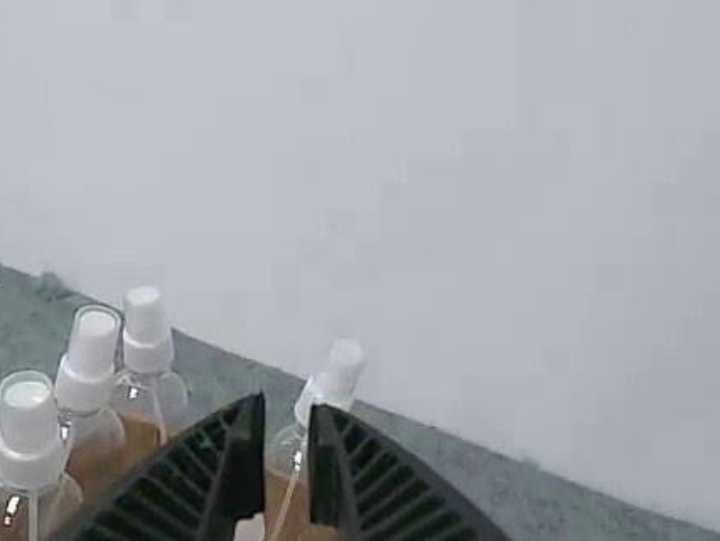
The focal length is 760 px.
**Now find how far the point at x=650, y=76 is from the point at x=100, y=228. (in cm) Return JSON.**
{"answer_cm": 45.6}

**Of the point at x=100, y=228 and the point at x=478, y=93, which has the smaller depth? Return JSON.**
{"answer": "point at x=478, y=93"}

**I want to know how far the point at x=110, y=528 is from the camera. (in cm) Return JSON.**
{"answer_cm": 9.5}

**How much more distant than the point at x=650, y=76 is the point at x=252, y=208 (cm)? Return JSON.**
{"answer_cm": 12.7}

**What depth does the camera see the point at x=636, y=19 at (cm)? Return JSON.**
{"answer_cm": 47.1}

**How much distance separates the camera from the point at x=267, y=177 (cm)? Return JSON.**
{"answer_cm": 59.6}

